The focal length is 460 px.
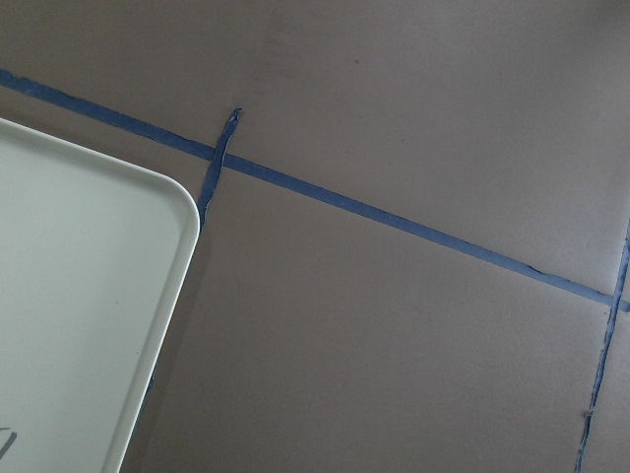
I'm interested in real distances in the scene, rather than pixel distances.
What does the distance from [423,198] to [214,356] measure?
20.7cm

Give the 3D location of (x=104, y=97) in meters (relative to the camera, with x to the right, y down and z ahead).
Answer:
(-0.141, -0.095, 0.305)

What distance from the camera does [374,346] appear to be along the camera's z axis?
36.5 cm

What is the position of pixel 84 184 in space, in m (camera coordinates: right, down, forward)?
(-0.151, -0.035, 0.299)

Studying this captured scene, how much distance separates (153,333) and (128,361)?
0.02m

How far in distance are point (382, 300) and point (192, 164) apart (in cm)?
17.9

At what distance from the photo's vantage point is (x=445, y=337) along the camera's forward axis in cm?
38.6

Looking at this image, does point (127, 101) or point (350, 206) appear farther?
point (350, 206)

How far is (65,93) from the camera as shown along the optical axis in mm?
298

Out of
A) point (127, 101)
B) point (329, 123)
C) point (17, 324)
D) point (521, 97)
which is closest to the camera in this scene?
point (17, 324)

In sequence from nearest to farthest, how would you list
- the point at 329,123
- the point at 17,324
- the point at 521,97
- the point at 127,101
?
the point at 17,324, the point at 127,101, the point at 329,123, the point at 521,97

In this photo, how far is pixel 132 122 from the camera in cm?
31.0

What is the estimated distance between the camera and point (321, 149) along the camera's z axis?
353 mm

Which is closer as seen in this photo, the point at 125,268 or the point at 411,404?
the point at 125,268

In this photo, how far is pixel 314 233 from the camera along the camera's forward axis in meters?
0.35

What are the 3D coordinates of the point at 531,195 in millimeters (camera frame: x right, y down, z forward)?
(195, -39, 415)

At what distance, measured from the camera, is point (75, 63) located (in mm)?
300

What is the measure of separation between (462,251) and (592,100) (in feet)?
0.68

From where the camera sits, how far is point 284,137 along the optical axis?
344 millimetres

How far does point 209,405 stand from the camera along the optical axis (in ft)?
1.06

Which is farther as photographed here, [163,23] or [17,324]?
[163,23]

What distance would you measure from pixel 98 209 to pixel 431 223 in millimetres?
253

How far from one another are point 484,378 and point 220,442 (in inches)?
8.93
